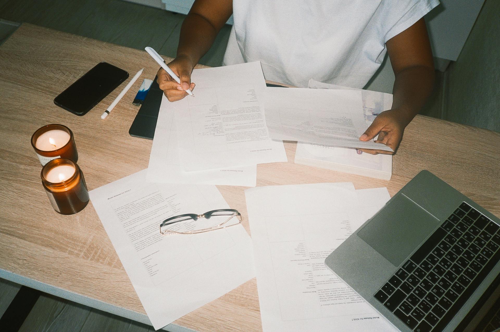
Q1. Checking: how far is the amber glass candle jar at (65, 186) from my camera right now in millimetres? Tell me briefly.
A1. Roughly 617 millimeters from the viewpoint.

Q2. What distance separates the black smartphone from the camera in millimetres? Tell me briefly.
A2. Roughly 826 millimeters.

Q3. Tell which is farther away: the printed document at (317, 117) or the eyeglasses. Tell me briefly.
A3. The printed document.

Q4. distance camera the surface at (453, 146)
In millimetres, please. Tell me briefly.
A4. 804 millimeters, roughly.

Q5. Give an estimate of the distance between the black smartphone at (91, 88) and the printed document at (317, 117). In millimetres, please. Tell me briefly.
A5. Around 451 millimeters, point to point.

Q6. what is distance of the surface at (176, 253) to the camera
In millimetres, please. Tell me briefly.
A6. 637 millimeters, roughly.

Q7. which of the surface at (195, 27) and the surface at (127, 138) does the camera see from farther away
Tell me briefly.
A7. The more distant is the surface at (195, 27).

